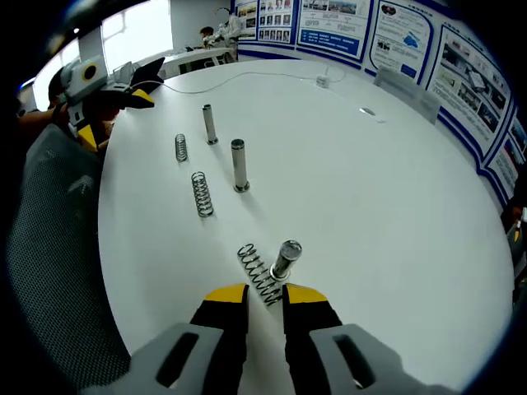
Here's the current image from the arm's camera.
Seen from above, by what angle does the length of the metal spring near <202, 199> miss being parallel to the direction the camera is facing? approximately 24 degrees
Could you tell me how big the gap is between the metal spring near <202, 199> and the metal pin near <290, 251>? approximately 7.6 cm
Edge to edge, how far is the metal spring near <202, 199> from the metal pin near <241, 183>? approximately 2.6 cm
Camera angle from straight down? approximately 36 degrees
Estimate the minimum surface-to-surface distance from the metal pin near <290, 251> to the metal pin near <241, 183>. approximately 8.3 cm
